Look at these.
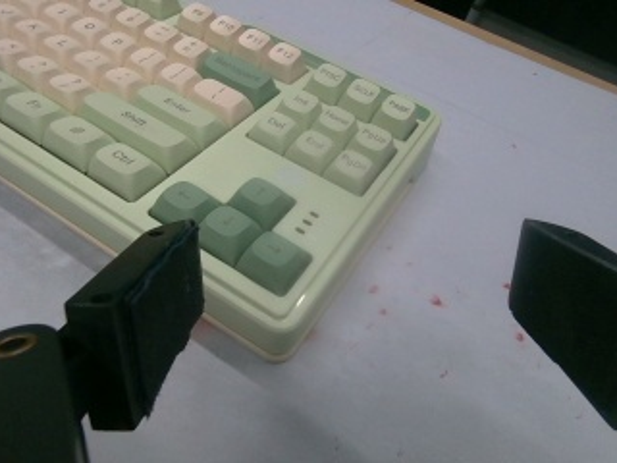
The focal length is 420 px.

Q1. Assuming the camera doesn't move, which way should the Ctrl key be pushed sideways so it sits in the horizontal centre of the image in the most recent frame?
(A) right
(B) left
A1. A

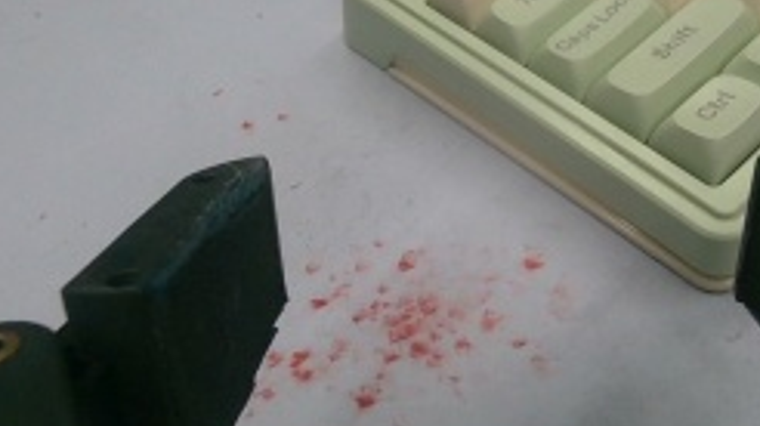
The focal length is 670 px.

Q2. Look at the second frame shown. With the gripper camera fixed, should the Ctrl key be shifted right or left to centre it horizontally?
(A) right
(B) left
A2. B

